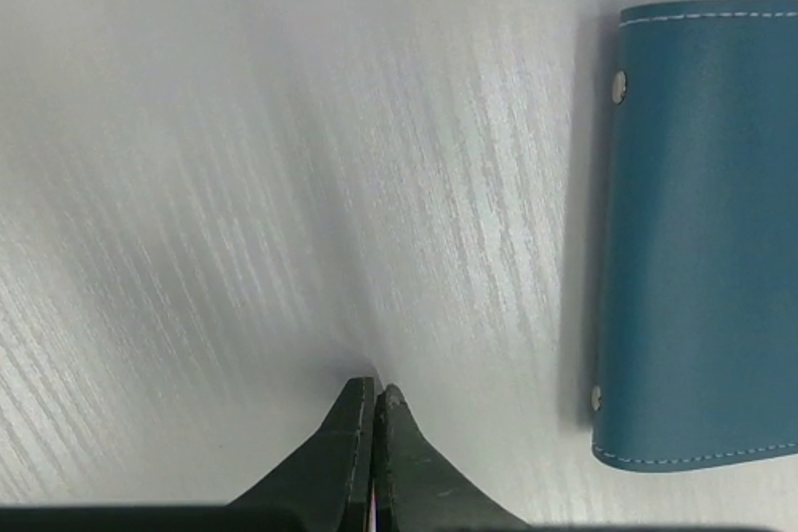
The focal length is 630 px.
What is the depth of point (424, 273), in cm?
14.5
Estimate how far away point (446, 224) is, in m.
0.142
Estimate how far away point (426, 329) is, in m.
0.149
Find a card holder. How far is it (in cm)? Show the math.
Location: (734, 344)
Edge pixels: (732, 0), (732, 462)
Size in pixels = 462 - 0 = 462 px
Physical size ≈ 10.5 cm
Distance from the camera = focal length · physical size / size in pixels = 630 · 10.5 / 462 = 14.3 cm
